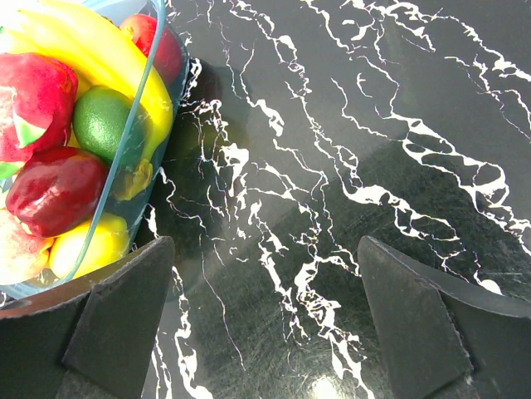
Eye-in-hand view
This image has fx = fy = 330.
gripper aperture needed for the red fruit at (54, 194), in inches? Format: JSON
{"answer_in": 3.2}
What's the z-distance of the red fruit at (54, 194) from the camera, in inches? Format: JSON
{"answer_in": 10.8}
